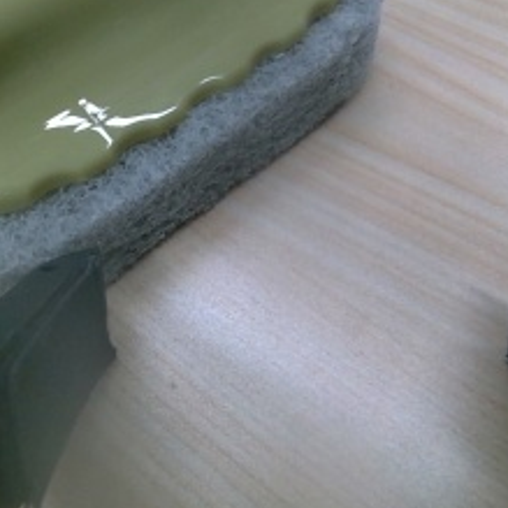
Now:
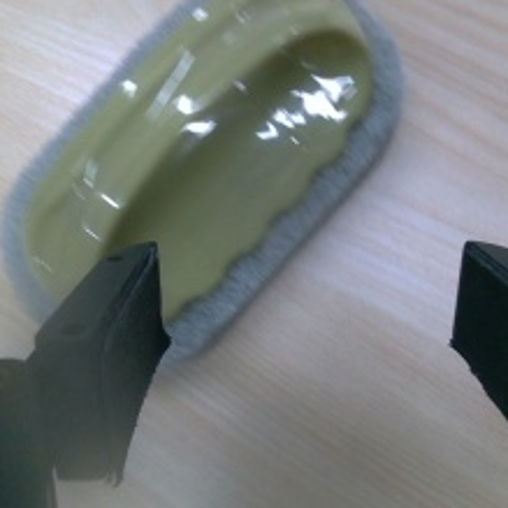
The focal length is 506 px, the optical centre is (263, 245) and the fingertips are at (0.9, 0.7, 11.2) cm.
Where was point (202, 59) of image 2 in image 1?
out of view
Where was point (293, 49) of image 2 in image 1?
out of view
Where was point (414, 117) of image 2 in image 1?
[390, 66]
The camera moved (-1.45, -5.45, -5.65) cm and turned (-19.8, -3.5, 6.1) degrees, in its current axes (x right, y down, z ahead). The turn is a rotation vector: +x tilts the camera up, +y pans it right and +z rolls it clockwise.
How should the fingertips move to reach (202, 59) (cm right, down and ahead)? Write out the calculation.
Match in image 1: out of view, so can't triangulate
Estimated depth ≈ 14.1 cm
Right of the camera = (x - centre x) · depth / focal length = (202 - 263) · 14.1 / 506 = -1.7 cm
Down from the camera = (y - centre y) · depth / focal length = (59 - 245) · 14.1 / 506 = -5.2 cm
Offset = (right, down, depth) - fingertips = (-1.7, -5.2, 14.1) - (0.9, 0.7, 11.2) = (-2.6, -5.9, 2.9) cm
If I closed now, would that point be between the fingertips? no
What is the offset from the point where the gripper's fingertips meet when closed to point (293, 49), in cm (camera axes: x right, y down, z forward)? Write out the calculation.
Match in image 1: out of view, so can't triangulate
Estimated depth ≈ 14.1 cm
Right of the camera = (x - centre x) · depth / focal length = (293 - 263) · 14.1 / 506 = 0.8 cm
Down from the camera = (y - centre y) · depth / focal length = (49 - 245) · 14.1 / 506 = -5.5 cm
Offset = (right, down, depth) - fingertips = (0.8, -5.5, 14.1) - (0.9, 0.7, 11.2) = (-0.1, -6.2, 2.9) cm
If I closed now, would that point be between the fingertips? no
